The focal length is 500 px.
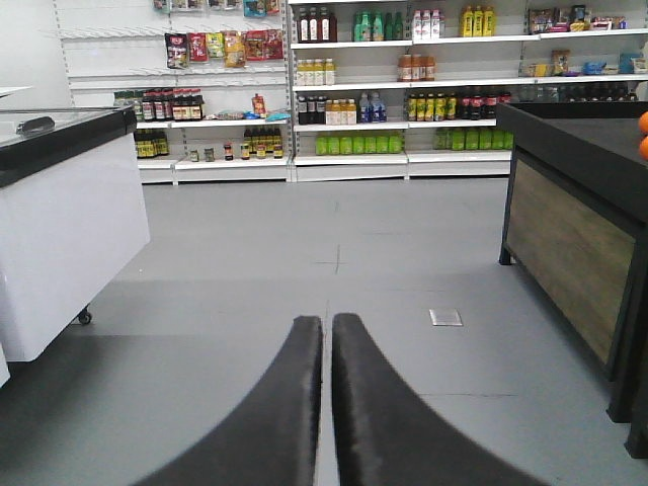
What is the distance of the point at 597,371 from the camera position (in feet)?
5.30

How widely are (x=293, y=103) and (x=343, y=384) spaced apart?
4.09m

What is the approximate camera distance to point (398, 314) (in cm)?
199.7

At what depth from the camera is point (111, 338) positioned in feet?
6.22

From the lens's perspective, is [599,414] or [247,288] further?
[247,288]

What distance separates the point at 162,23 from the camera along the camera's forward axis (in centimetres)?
395.7

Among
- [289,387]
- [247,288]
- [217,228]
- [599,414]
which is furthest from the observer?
[217,228]

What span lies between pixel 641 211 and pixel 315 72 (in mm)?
2928

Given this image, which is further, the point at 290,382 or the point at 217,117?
the point at 217,117

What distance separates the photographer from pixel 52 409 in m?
1.54

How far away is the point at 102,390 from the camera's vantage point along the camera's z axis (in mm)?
1611

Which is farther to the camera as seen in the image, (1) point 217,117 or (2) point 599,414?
(1) point 217,117

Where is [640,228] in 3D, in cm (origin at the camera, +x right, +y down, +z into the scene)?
(77.5, 0.3, 122.1)

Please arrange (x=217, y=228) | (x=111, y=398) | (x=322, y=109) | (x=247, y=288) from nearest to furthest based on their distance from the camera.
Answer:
(x=111, y=398), (x=247, y=288), (x=217, y=228), (x=322, y=109)

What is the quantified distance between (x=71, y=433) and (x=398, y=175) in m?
2.95

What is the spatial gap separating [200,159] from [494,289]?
2708 millimetres

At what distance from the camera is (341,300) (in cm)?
212.6

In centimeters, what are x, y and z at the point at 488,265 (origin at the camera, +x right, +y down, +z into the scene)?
(80.0, 18.5, 239.3)

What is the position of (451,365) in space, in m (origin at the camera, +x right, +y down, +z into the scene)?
(0.435, 0.461, 1.677)

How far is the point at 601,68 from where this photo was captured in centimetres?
385.1

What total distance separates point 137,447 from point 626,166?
1448 millimetres

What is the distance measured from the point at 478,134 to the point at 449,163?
1.243ft

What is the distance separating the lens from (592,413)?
4.717ft
